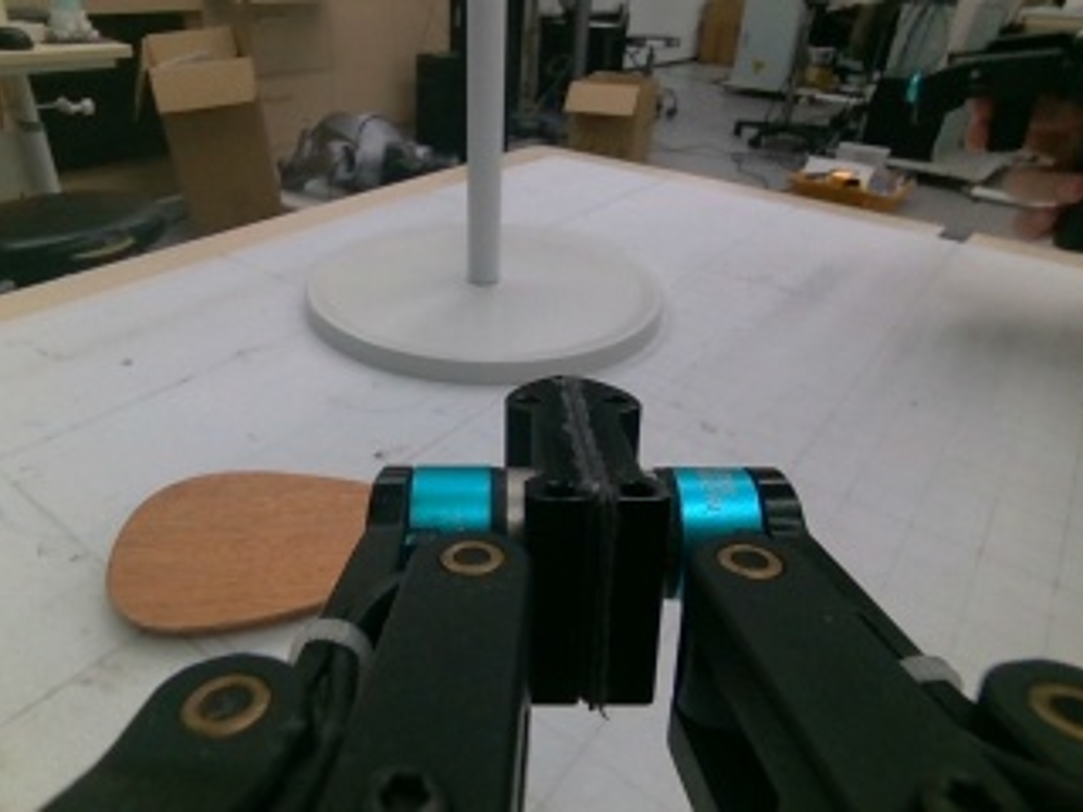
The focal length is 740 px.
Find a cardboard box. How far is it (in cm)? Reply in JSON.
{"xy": [610, 99], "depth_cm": 291.7}
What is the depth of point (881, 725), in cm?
4.9
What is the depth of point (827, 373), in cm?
37.7
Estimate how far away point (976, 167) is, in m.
3.220
